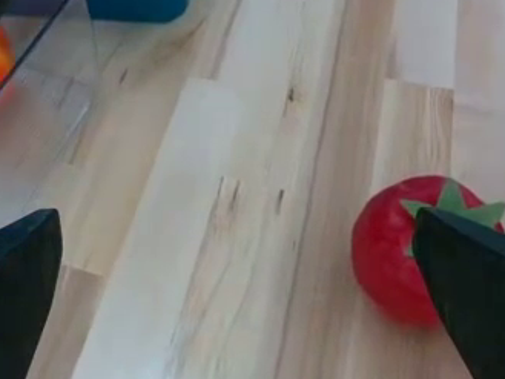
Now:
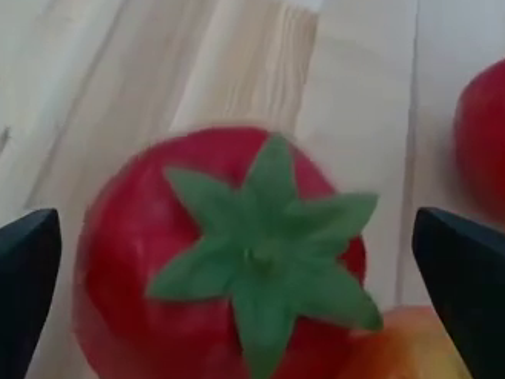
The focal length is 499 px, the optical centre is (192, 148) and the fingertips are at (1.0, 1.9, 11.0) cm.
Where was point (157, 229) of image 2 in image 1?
[399, 228]
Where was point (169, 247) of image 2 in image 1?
[408, 235]
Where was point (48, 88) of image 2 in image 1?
[297, 163]
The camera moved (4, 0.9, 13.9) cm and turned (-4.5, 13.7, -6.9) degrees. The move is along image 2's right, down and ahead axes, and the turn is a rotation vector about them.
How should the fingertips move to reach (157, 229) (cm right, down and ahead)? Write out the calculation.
Same point in image 1: (399, 228)
Lens distortion: small
With the camera's turn undone = (399, 228) rotated by (4.5, -13.7, 6.9) degrees = (261, 200)
Disparity in x = 261 - 157 = 104 px
Pixels from centre = 261 - 192 = 69 px
Depth = (focal length * move right - pixels from centre * move ahead) / disparity = (499 * 4 - 69 * 13.9) / 104 = (1996 - 959.1) / 104 = 1036.9 / 104 = 10.0 cm
Right of the camera = (x - centre x) * depth / focal length = (157 - 192) * 10.0 / 499 = -0.7 cm
Down from the camera = (y - centre y) * depth / focal length = (229 - 148) * 10.0 / 499 = 1.6 cm
From the fingertips = (right, down, depth) - fingertips = (-0.7, 1.6, 10.0) - (1.0, 1.9, 11.0) = (-1.7, -0.3, -1.0) cm
Between the fingers? yes
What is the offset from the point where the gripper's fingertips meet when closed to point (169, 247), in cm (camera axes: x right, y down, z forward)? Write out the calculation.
Same point in image 1: (408, 235)
Lens distortion: small
With the camera's turn undone = (408, 235) rotated by (4.5, -13.7, 6.9) degrees = (267, 207)
Disparity in x = 267 - 169 = 98 px
Pixels from centre = 267 - 192 = 75 px
Depth = (focal length * move right - pixels from centre * move ahead) / disparity = (499 * 4 - 75 * 13.9) / 98 = (1996 - 1042.5) / 98 = 953.5 / 98 = 9.7 cm
Right of the camera = (x - centre x) * depth / focal length = (169 - 192) * 9.7 / 499 = -0.4 cm
Down from the camera = (y - centre y) * depth / focal length = (247 - 148) * 9.7 / 499 = 1.9 cm
From the fingertips = (right, down, depth) - fingertips = (-0.4, 1.9, 9.7) - (1.0, 1.9, 11.0) = (-1.4, 0.0, -1.3) cm
Between the fingers? yes
